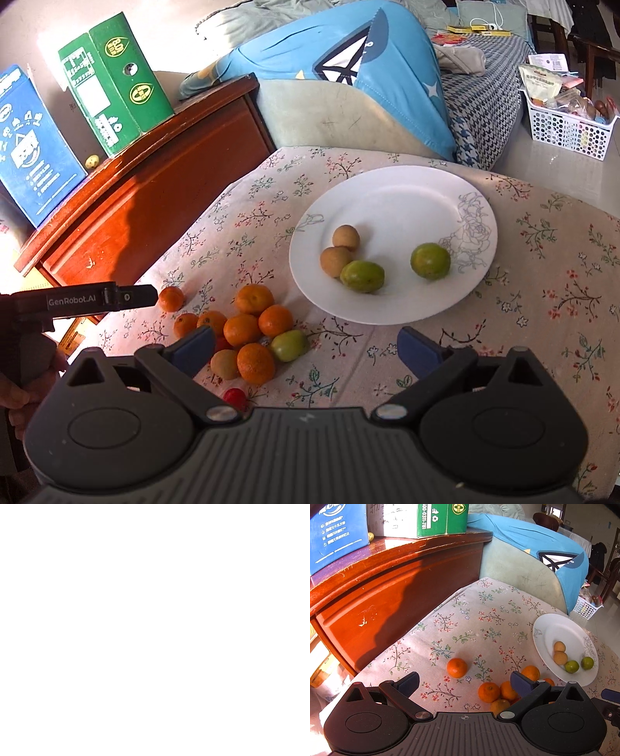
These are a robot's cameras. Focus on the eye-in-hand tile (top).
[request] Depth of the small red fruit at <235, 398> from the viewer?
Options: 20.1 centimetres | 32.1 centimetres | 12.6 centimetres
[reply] 20.1 centimetres
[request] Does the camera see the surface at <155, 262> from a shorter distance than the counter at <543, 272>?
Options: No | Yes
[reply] No
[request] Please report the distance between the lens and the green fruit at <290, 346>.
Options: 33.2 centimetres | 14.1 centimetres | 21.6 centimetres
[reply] 21.6 centimetres
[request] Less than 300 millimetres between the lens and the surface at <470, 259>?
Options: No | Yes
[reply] Yes
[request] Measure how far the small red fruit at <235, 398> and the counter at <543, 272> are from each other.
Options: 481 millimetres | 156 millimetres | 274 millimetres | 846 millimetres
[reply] 274 millimetres
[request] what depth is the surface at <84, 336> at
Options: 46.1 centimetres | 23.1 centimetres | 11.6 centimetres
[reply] 46.1 centimetres
